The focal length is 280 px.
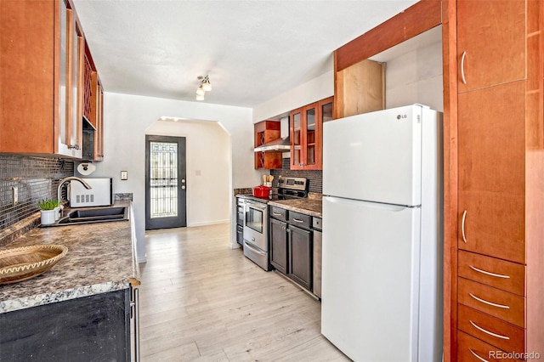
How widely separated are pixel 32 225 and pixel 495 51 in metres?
2.90

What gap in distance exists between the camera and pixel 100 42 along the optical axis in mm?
2217

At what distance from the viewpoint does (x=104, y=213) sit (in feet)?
9.60

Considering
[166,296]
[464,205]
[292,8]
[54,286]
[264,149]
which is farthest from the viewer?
[264,149]

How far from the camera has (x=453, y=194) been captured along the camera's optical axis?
1.48 metres

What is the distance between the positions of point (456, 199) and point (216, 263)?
3.08 meters

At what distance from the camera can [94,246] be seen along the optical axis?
148 cm

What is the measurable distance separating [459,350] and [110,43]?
3.15 m

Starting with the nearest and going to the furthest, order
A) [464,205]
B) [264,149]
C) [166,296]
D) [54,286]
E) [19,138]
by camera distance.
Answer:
[54,286] < [19,138] < [464,205] < [166,296] < [264,149]

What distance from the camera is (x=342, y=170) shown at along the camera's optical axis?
6.29 ft

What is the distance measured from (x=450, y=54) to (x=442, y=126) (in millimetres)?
381

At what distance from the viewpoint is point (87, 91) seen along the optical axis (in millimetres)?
2227

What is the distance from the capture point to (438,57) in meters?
2.03

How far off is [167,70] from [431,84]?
2439 millimetres

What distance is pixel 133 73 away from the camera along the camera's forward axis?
2926 mm

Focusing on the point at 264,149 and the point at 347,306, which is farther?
the point at 264,149

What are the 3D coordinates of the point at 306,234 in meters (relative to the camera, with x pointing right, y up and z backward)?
(0.35, -0.55, -2.80)

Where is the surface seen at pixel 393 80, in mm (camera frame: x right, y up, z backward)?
(1059, 880, -2418)

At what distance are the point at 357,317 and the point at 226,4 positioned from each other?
85.3 inches

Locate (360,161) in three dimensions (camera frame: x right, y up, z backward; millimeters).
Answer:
(570, 123, -1774)

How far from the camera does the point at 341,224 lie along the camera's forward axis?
6.36ft

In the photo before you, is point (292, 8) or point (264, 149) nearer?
point (292, 8)

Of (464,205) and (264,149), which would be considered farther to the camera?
(264,149)
